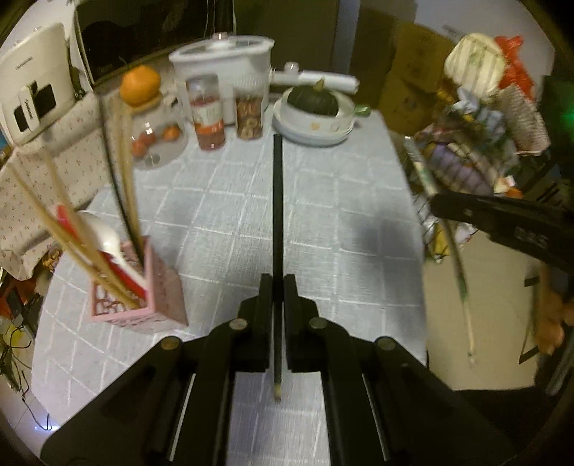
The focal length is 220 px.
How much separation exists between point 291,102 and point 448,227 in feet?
1.122

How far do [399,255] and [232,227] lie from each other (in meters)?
0.249

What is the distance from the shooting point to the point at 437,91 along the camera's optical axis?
33.6 cm

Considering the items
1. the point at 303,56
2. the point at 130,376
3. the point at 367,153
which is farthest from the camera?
the point at 303,56

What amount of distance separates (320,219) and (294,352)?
0.266m

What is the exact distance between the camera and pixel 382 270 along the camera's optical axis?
10.97 inches

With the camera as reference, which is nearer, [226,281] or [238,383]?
[238,383]

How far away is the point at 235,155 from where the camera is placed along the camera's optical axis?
0.394 meters

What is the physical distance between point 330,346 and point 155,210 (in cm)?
33.8

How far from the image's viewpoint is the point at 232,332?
7.3 cm

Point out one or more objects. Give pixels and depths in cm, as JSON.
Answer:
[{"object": "pink utensil holder", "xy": [158, 286], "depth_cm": 17.5}, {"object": "white spoon", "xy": [107, 233], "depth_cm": 16.2}, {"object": "grey checked tablecloth", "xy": [341, 223], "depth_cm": 32.0}]

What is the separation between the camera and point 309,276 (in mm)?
273

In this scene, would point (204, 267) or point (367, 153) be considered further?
point (367, 153)

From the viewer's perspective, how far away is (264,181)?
0.358m

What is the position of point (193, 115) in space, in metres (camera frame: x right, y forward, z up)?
(-0.149, 0.338, 0.197)

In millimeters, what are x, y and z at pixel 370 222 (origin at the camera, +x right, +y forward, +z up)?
(146, 323, 6)

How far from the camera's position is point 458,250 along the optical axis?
13.5cm

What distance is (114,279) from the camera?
6.73 inches
